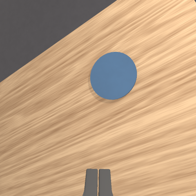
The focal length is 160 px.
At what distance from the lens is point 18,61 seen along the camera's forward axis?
1596mm

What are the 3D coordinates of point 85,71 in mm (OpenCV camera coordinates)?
(-27, -60, 361)

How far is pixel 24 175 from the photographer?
1.304ft

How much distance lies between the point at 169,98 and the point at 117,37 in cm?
16.4

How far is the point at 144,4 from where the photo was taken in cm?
32.5

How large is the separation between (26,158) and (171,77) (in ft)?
1.24

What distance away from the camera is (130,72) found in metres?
0.32

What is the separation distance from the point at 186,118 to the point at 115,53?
183 millimetres

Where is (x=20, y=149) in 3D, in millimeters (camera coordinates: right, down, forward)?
(-200, 131, 413)

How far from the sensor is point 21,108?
1.400 ft

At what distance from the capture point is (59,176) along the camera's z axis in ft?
1.17

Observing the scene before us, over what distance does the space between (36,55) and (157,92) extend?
144.4 cm

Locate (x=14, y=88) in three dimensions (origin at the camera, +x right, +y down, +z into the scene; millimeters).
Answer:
(-232, -28, 447)

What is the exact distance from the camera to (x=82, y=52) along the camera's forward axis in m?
0.37

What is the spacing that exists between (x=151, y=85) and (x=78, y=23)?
1.24 m

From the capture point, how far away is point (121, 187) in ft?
0.99

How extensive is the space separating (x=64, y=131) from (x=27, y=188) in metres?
0.17

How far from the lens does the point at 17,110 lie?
0.43 meters
